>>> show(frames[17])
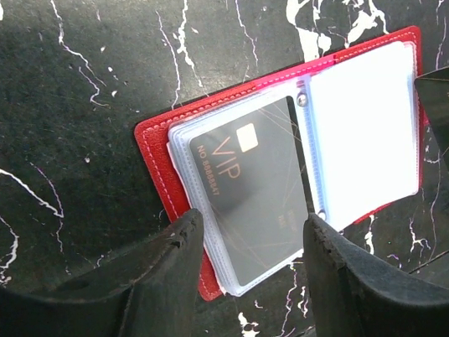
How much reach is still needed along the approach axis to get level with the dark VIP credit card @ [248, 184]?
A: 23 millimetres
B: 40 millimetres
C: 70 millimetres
A
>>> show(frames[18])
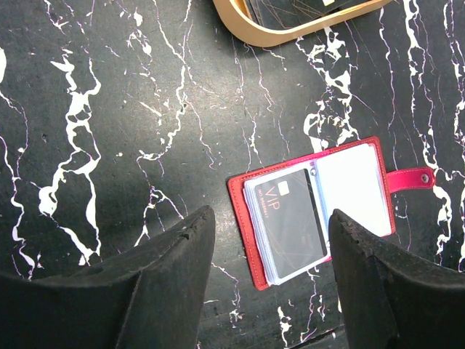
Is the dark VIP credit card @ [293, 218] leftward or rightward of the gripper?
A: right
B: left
A
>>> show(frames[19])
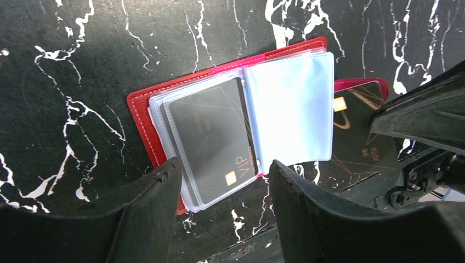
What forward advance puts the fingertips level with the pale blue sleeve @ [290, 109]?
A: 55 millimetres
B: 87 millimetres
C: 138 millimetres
A
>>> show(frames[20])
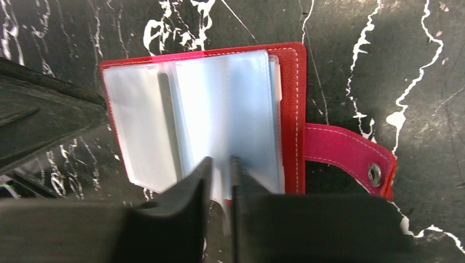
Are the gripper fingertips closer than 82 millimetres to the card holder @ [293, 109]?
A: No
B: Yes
B
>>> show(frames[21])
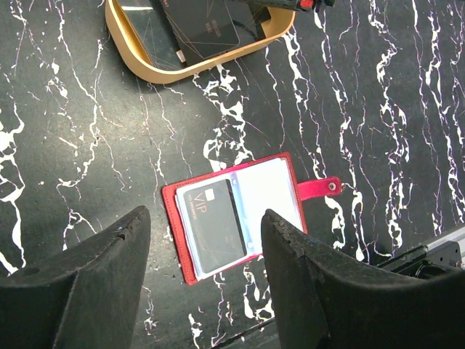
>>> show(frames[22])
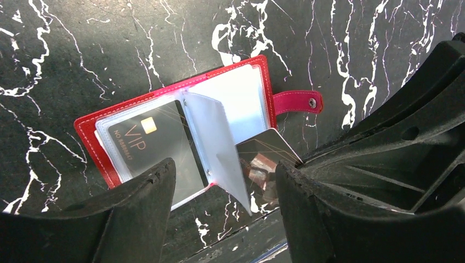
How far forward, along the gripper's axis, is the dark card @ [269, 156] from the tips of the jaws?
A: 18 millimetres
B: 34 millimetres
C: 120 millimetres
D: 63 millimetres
A
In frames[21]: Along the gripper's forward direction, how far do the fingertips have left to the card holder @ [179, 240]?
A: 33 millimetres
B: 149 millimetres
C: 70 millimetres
C
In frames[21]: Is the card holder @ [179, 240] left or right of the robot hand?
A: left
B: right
A
